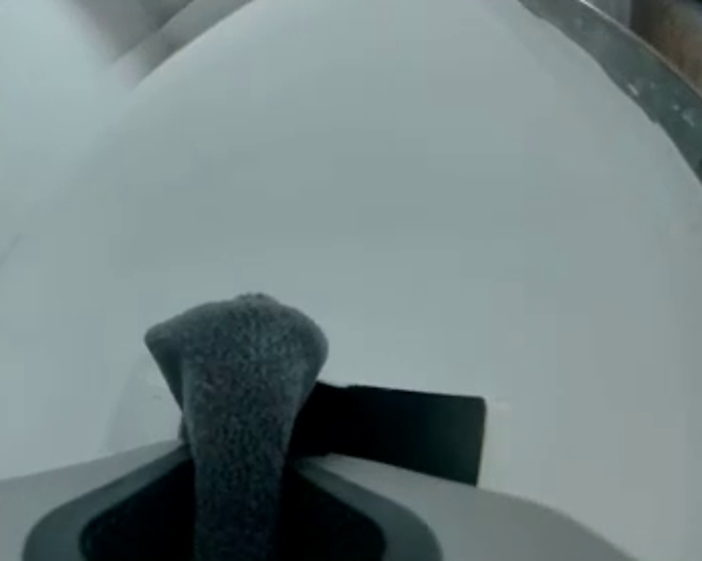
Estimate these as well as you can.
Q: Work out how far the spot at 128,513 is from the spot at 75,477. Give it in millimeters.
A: about 17 millimeters
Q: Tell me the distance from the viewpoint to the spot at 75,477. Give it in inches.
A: about 1.8 inches
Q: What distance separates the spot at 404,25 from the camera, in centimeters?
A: about 29.1 centimeters
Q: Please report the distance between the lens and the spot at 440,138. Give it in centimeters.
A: about 17.2 centimeters
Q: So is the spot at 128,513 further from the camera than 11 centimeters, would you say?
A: no
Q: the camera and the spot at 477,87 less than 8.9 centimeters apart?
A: no
